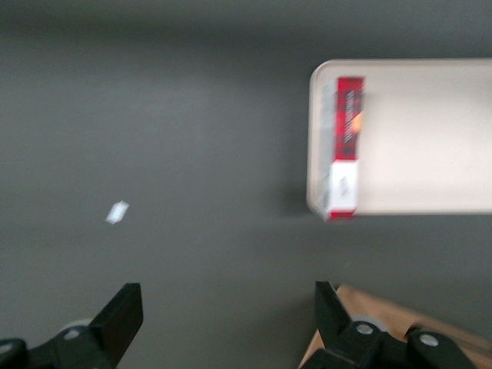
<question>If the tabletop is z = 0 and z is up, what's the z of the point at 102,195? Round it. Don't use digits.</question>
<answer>Zero centimetres.</answer>
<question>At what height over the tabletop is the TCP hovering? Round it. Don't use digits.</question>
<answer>Thirty-nine centimetres.</answer>
